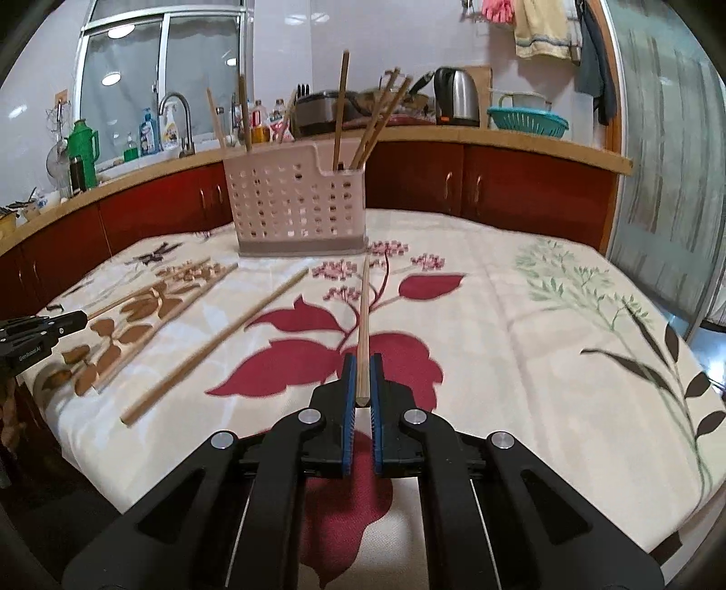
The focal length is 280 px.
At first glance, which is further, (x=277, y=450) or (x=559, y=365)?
(x=559, y=365)

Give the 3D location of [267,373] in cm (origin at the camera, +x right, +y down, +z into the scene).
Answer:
(-6.6, 5.6, 18.0)

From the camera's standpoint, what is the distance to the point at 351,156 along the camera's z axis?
0.341 meters

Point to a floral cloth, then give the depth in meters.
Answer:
(545,345), 0.188 meters

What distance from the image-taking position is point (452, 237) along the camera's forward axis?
15.94 inches

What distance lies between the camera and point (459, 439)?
0.066 m

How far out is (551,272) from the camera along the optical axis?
11.71 inches

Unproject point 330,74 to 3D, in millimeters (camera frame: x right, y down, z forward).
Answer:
(-205, -1355, 1348)

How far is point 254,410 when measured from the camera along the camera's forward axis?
15.3 centimetres

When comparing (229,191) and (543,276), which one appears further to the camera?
(229,191)

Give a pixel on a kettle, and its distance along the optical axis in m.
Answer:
(456, 97), 0.664 m

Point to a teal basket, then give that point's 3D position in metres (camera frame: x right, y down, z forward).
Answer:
[529, 120], at (0.518, -0.537, 0.638)

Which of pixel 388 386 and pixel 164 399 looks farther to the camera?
pixel 164 399

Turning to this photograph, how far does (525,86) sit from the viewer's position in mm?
758

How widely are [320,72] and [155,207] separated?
4.581 feet

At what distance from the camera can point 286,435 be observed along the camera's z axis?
67 mm

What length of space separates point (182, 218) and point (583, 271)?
1.047 metres

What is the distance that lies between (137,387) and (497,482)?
238 millimetres

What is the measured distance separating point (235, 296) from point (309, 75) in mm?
1863

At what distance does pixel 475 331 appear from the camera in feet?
0.692
